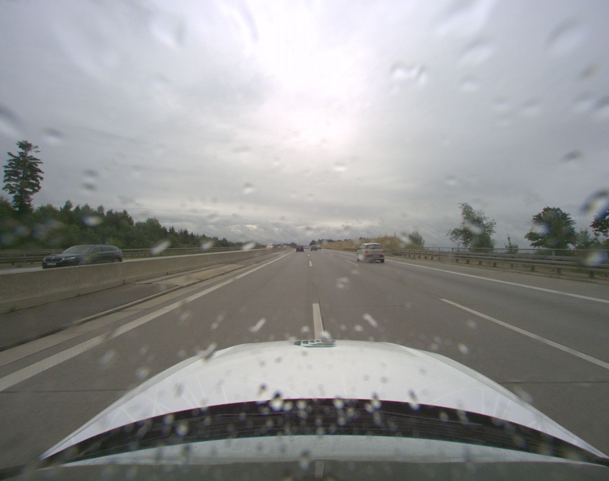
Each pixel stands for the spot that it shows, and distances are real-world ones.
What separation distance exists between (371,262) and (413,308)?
16131 millimetres

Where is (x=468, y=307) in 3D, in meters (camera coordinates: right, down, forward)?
(3.96, 1.58, 6.03)

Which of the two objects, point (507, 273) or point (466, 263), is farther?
point (466, 263)

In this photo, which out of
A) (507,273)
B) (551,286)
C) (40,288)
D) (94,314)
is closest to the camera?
(94,314)

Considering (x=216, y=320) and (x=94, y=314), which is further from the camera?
(x=94, y=314)

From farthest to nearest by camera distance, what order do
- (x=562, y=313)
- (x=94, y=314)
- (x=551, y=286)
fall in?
1. (x=551, y=286)
2. (x=94, y=314)
3. (x=562, y=313)

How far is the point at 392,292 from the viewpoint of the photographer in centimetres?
793

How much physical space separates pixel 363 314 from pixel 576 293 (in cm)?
705

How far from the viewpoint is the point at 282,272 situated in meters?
14.7

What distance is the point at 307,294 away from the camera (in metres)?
7.94

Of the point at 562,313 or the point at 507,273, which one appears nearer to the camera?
the point at 562,313

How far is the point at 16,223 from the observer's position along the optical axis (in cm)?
5332

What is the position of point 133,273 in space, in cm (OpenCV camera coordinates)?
(-681, 130, 1046)

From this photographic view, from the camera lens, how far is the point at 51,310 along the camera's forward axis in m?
6.46

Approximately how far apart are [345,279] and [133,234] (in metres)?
72.7

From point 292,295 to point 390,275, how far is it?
6273mm

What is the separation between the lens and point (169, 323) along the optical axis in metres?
5.28

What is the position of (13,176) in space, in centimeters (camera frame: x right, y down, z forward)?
(-5945, -1300, 5451)

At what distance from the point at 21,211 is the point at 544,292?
8239cm

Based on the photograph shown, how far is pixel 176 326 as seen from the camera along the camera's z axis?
4978mm

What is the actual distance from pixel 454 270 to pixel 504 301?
8.30 metres

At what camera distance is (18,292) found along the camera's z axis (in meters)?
6.38

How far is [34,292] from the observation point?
677 centimetres
